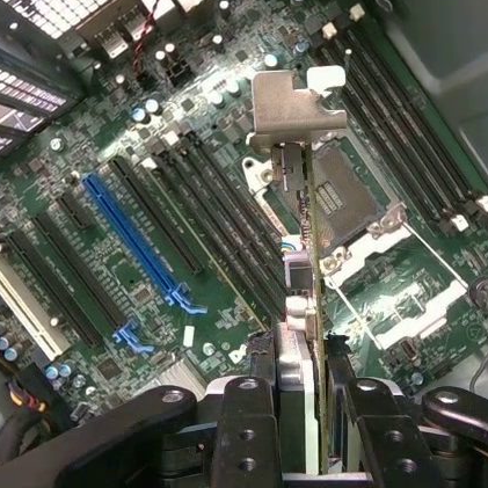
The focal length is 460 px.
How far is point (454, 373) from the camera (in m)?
0.306
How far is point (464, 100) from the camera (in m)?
0.264
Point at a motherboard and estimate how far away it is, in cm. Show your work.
Position in the image: (122, 247)
Endpoints: (44, 372), (424, 95)
Size in the image = sqrt((424 - 44)^2 + (372 - 95)^2) = 470 px
Real size ≈ 30.5 cm
Distance from the camera = focal length * real size / size in the image = 460 * 30.5 / 470 = 29.9 cm
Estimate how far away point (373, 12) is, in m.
0.288
